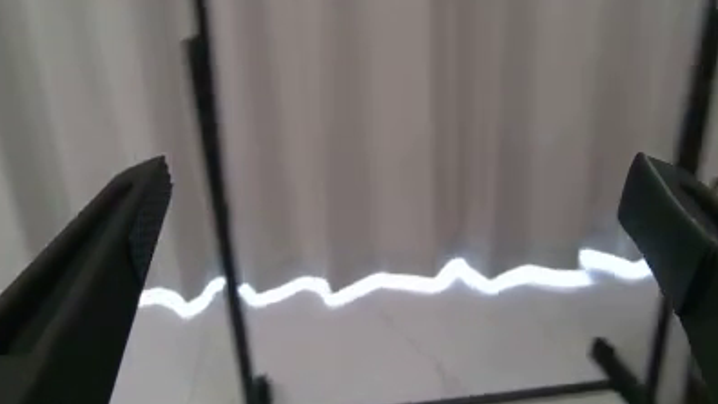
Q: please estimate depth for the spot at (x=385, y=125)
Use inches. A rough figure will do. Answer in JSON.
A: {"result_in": 56}
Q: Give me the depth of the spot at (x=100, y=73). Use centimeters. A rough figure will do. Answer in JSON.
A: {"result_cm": 129}
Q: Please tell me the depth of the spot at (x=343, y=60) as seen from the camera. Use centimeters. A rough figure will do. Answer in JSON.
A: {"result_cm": 135}
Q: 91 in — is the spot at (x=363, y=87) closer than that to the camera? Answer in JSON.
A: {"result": true}
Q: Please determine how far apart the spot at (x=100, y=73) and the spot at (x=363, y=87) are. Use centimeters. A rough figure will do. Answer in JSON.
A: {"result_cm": 59}
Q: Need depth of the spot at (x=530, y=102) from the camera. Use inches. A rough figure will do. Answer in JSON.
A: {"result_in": 56}
